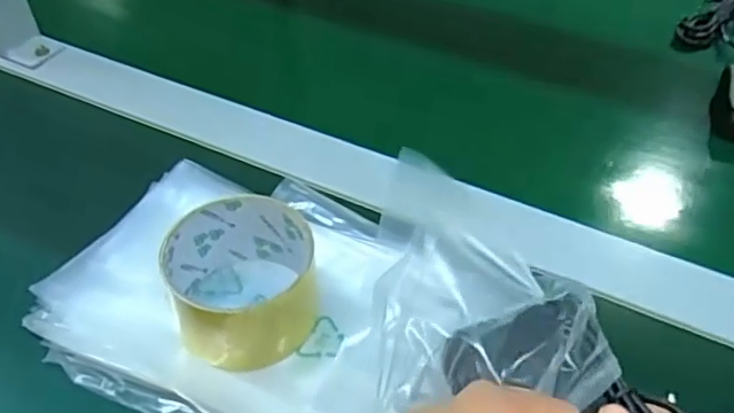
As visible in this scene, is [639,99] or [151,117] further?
[639,99]

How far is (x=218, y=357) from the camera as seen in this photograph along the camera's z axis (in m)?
0.383

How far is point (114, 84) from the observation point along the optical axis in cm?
61.7

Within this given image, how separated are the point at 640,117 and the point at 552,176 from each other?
128 millimetres

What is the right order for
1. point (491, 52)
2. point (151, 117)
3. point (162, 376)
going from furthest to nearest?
point (491, 52) → point (151, 117) → point (162, 376)

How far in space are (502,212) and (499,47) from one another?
15.32 inches

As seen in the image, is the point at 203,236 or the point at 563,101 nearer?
the point at 203,236

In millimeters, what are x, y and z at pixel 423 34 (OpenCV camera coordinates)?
(69, -210, 857)

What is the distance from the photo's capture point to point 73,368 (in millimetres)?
390

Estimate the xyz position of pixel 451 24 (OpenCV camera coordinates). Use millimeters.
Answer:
(102, -220, 846)

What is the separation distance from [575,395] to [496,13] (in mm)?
663

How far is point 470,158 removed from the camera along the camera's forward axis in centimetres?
90.0

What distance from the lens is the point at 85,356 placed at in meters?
0.395

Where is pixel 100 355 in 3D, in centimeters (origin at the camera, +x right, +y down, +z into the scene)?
(-15.3, 8.5, 40.3)

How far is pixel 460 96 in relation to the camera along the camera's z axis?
0.877 meters

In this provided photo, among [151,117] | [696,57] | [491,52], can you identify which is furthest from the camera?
[491,52]

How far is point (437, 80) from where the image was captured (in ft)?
2.880

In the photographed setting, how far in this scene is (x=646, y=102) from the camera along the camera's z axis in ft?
2.628

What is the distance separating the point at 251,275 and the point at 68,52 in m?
0.311

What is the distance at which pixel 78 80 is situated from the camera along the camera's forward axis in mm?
605

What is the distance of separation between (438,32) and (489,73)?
0.080 meters

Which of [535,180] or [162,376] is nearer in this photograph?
[162,376]

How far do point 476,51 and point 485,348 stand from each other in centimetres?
66.4
